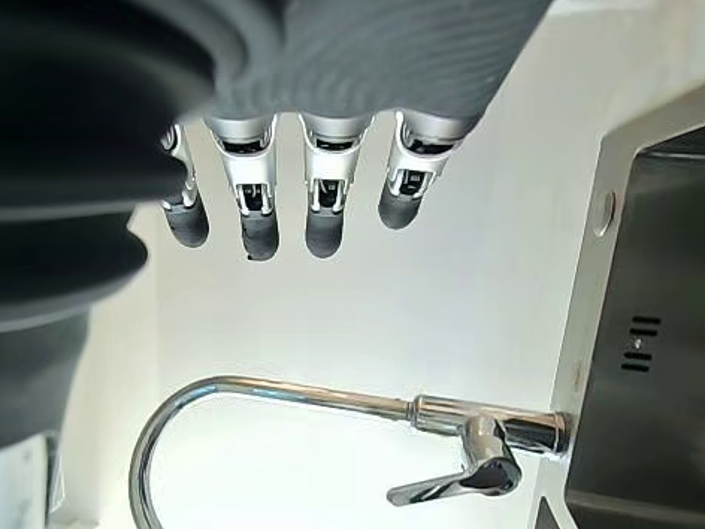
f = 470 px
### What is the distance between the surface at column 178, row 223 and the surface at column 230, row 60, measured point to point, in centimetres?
Close to 15.1 centimetres.

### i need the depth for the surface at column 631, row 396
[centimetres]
Close to 39.9 centimetres.

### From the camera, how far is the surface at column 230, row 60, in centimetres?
7.1 centimetres, roughly.

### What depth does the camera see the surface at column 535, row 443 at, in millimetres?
It's 428 millimetres away.

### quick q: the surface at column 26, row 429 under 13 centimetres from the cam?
Yes.

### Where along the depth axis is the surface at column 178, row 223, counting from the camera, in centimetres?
Estimated at 20.9 centimetres.

